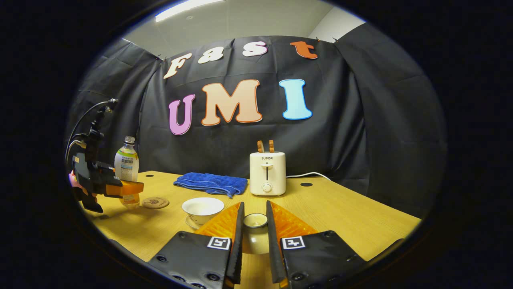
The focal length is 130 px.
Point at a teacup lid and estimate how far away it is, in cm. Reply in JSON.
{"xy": [255, 221], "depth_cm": 11.3}
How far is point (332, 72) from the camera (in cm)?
69.6
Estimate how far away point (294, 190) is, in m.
0.521
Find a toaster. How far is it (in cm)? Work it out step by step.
Position in the image: (267, 172)
Edges: (249, 173), (285, 173)
Apparent span = 285 − 249 = 36 px
True span ≈ 13.5 cm
Depth = focal length × true span ÷ apparent span = 130 × 13.5 ÷ 36 = 48.8 cm
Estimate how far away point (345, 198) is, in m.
0.342
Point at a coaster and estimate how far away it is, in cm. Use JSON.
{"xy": [155, 202], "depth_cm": 28.6}
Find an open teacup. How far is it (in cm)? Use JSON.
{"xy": [202, 209], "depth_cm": 25.1}
